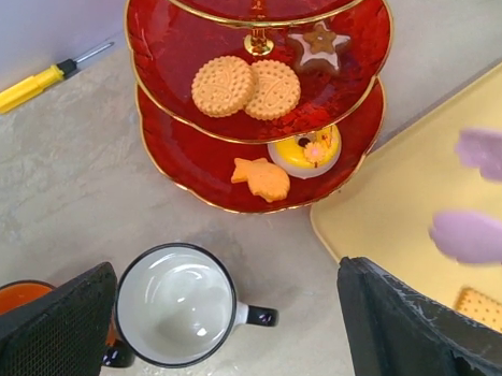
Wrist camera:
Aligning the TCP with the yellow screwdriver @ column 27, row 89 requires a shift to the left.
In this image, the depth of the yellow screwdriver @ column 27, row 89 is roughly 483 mm.
